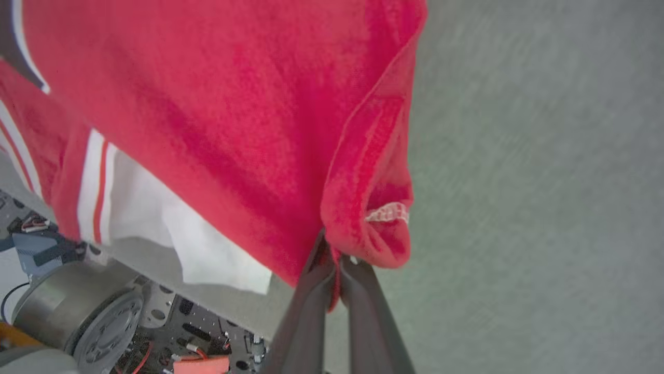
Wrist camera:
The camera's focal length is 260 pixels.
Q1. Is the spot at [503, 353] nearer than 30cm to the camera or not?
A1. yep

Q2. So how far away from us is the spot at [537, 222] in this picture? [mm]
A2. approximately 132mm

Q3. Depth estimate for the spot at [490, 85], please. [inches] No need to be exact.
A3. approximately 5in

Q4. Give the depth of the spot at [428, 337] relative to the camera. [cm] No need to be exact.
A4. approximately 17cm

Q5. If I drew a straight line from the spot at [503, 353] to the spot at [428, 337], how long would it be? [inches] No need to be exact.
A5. approximately 2in

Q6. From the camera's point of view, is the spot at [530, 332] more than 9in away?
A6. nope

